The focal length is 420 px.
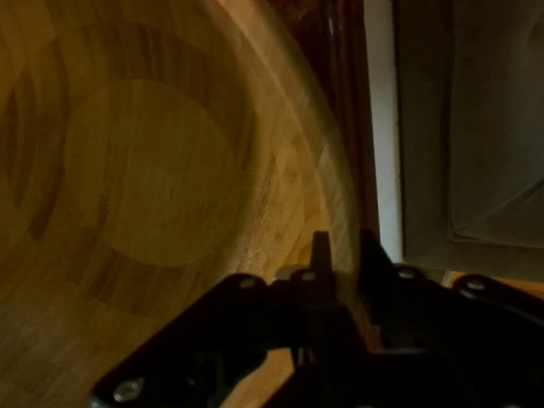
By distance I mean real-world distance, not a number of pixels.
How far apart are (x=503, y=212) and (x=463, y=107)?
158mm

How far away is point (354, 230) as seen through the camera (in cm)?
13.3

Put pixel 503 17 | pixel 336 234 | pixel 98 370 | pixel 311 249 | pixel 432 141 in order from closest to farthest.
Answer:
pixel 336 234 < pixel 311 249 < pixel 98 370 < pixel 503 17 < pixel 432 141

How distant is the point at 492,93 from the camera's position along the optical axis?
530 mm

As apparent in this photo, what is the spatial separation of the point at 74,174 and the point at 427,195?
52.3 centimetres

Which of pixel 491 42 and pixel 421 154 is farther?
pixel 421 154

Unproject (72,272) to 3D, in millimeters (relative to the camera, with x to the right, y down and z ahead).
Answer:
(-110, 38, 229)

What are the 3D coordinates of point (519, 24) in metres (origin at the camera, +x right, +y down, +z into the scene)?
(0.296, -0.215, 0.503)

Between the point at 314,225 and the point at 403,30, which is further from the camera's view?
the point at 403,30

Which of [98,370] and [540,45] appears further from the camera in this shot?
[540,45]

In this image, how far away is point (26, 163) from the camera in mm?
226

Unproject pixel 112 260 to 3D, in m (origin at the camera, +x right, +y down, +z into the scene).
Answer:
(-0.088, 0.031, 0.230)

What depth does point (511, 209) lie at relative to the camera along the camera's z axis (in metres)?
0.576

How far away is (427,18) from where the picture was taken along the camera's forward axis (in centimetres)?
53.0

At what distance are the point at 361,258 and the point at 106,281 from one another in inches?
5.95

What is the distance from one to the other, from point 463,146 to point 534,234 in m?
0.156

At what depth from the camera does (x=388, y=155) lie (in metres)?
0.634

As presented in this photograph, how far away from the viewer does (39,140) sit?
8.79 inches

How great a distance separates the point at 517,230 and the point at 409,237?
150 mm

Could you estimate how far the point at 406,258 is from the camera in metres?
0.687

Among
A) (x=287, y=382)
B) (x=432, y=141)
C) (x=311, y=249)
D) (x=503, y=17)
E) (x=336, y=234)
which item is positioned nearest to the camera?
(x=287, y=382)

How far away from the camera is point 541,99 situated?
1.766 feet

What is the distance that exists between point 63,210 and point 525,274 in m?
0.613
